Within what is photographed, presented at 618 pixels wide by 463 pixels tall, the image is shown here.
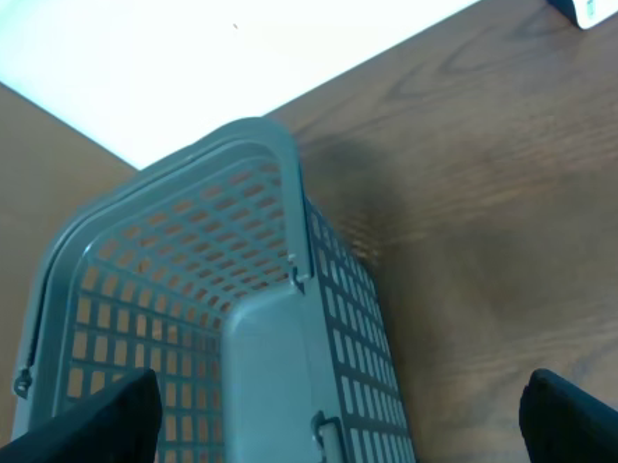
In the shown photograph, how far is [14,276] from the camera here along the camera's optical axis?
613 millimetres

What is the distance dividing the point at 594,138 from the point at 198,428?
22.92 inches

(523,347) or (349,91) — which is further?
(349,91)

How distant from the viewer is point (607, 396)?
412 mm

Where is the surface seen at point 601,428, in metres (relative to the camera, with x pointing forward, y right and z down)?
(0.065, 0.044, 0.030)

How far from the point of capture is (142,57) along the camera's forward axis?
717mm

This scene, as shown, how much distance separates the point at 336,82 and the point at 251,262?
0.37m

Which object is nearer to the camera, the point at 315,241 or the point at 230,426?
the point at 315,241

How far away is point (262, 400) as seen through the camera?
0.57 m

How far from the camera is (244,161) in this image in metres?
0.41

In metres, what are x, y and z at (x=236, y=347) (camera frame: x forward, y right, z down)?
(0.627, -0.098, 0.160)

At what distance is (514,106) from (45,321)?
58.6 cm

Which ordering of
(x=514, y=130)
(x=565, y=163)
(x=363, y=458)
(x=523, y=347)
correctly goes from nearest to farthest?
(x=363, y=458) → (x=523, y=347) → (x=565, y=163) → (x=514, y=130)

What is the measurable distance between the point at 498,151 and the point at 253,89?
1.405 feet

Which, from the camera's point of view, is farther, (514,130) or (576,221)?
(514,130)

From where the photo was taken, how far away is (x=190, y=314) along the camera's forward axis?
0.60 meters

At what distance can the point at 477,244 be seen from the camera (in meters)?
0.53

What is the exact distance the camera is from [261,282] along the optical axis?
61.0cm

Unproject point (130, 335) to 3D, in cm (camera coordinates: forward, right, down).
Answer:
(50.4, -19.4, 11.3)

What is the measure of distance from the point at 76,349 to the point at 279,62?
0.52 m

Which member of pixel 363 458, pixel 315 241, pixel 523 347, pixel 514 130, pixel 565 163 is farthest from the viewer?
pixel 514 130

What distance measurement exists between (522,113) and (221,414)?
54.8 centimetres

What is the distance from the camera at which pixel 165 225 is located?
1.576 feet
